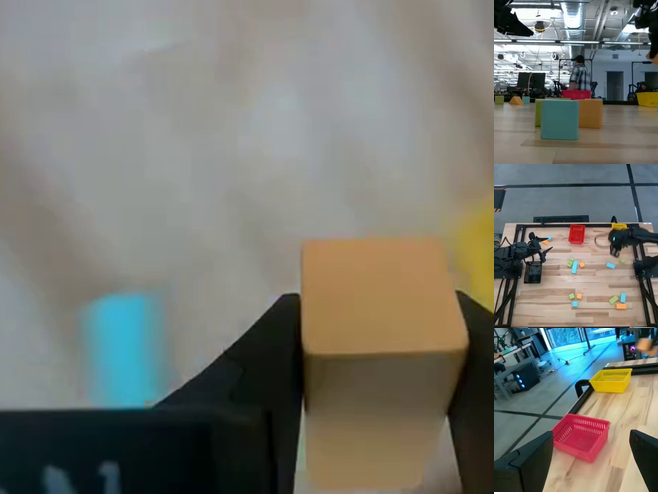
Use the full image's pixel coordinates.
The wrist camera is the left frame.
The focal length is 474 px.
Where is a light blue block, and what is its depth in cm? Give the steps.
Position in the image: (121, 350)
Edge pixels: (88, 353), (165, 347)
Size in the image = sqrt((165 - 88)^2 + (353 - 347)^2) = 77 px
Actual size ≈ 3.8 cm
Depth = focal length * actual size / size in the image = 474 * 3.8 / 77 = 23.4 cm
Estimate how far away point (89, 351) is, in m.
0.241
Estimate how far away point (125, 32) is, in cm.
24.3
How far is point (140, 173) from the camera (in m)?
0.246
